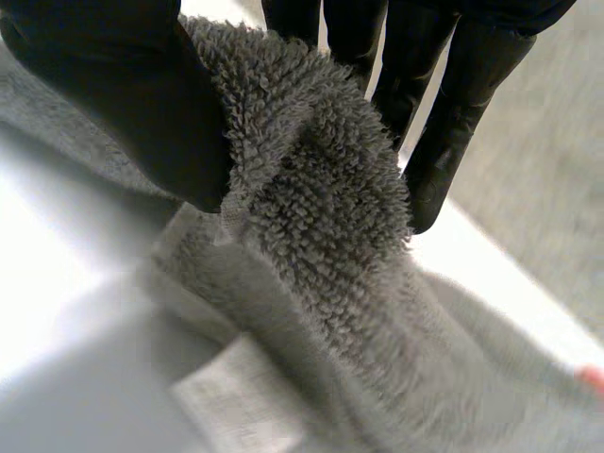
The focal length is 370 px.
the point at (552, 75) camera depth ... 20.7 inches
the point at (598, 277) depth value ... 21.8 inches
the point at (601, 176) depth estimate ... 20.6 inches
